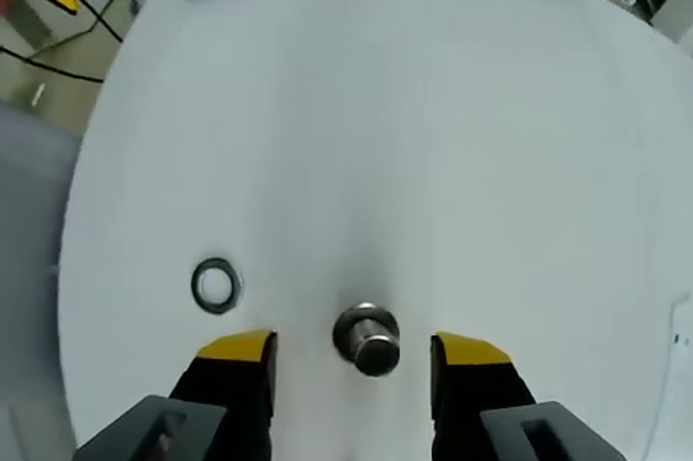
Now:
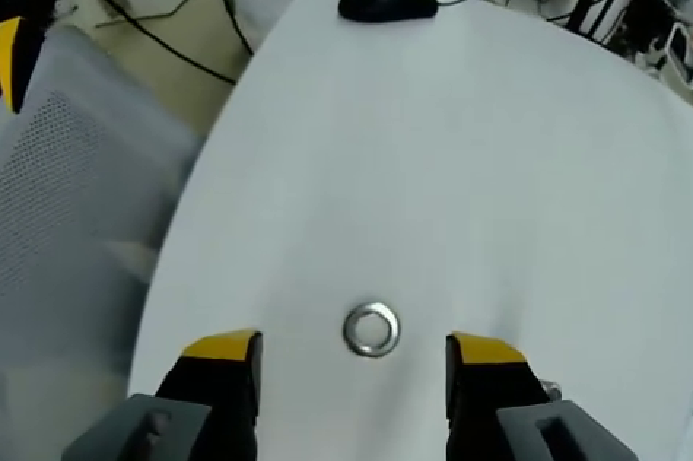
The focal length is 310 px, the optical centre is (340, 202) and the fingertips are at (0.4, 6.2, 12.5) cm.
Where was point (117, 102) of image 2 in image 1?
[9, 135]
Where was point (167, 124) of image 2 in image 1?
[53, 140]
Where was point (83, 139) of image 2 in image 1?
out of view
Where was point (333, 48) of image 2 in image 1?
[185, 25]
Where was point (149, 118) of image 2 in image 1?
[40, 140]
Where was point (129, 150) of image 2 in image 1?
[25, 173]
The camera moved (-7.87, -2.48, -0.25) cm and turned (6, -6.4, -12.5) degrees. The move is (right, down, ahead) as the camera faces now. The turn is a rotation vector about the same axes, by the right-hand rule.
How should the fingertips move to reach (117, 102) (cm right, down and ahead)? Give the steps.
Same point in image 1: (9, 135)
Lens distortion: too large to triangulate
Estimated depth ≈ 17.6 cm
Right of the camera ≈ -16.5 cm
Down from the camera ≈ -7.3 cm
From the fingertips = (right, down, depth) - fingertips = (-16.5, -7.3, 17.6) - (0.4, 6.2, 12.5) = (-16.9, -13.5, 5.1) cm
Between the fingers? no
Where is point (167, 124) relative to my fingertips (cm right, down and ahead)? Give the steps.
Same point in image 1: (53, 140)
Lens distortion: too large to triangulate
Estimated depth ≈ 21.8 cm
Right of the camera ≈ -14.1 cm
Down from the camera ≈ -6.3 cm
From the fingertips = (right, down, depth) - fingertips = (-14.1, -6.3, 21.8) - (0.4, 6.2, 12.5) = (-14.5, -12.5, 9.3) cm
Between the fingers? no
